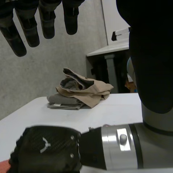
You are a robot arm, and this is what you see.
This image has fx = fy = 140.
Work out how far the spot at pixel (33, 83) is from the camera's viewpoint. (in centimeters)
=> 95.0
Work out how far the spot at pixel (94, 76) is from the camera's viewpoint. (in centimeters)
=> 195.1
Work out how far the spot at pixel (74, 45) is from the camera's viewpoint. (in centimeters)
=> 150.8
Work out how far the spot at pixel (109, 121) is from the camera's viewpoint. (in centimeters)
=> 51.8
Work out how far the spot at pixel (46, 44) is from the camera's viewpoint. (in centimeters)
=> 109.1
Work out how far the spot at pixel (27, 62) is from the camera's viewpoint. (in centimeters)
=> 91.1
